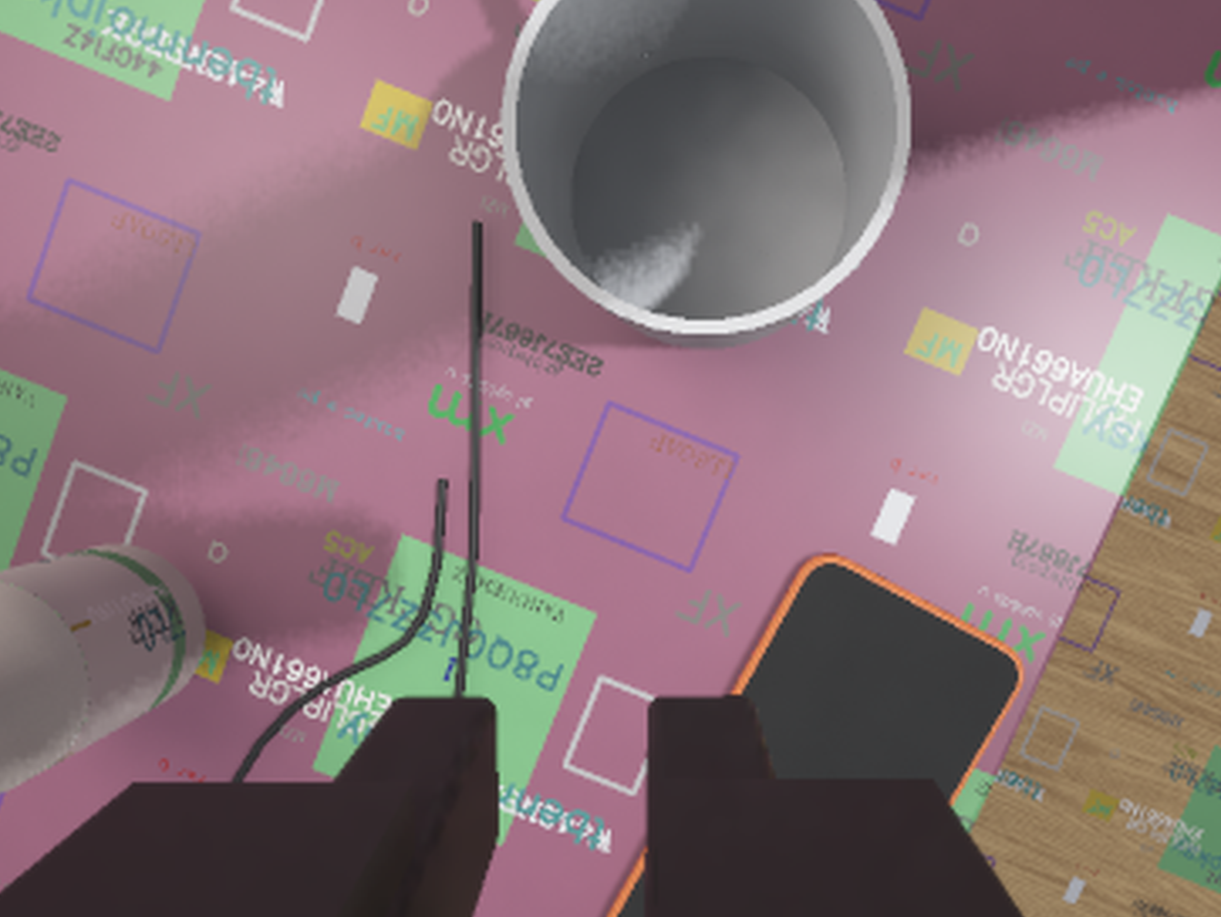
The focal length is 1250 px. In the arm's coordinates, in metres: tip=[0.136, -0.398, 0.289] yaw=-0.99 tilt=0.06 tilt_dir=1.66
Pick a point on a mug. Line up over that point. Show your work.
Mug: at (703, 119)
Spot straight below the gripper: (658, 540)
Gap right in the image ≈ 0.014 m
Gap up in the image ≈ 0.125 m
Image right, in the arm's axes = (cos(yaw), sin(yaw)) = (cos(-0.99), sin(-0.99)) = (0.549, -0.836)
Image up, in the arm's axes = (-sin(yaw), cos(yaw)) = (0.836, 0.549)
Move = gap right · image right + gap up · image up = 0.014 · (0.549, -0.836) + 0.125 · (0.836, 0.549) = (0.112, 0.057) m
New position = tip + move = (0.136, -0.398) + (0.112, 0.057) = (0.248, -0.341) m
Distance to move = √(0.112² + 0.057²) = 0.126 m
Already lined up (within 0.02 m)? 0.126 ≥ 0.02, so no
